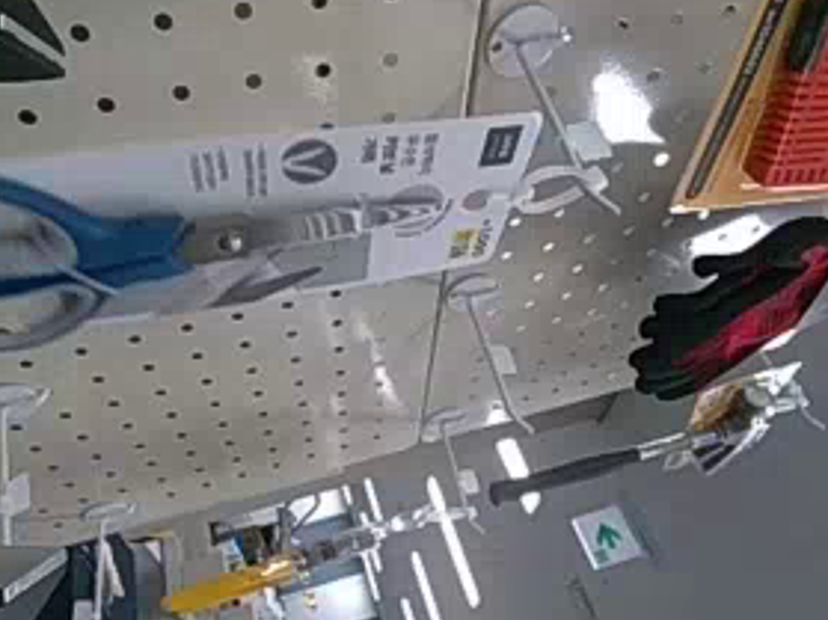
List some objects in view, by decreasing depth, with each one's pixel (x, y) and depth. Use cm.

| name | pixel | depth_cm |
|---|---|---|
| white metal pegboard hook | [437, 425] | 57.2 |
| yellow-handled tool | [227, 588] | 45.3 |
| white metal pegboard hook | [467, 295] | 41.8 |
| white metal pegboard hook | [523, 40] | 28.0 |

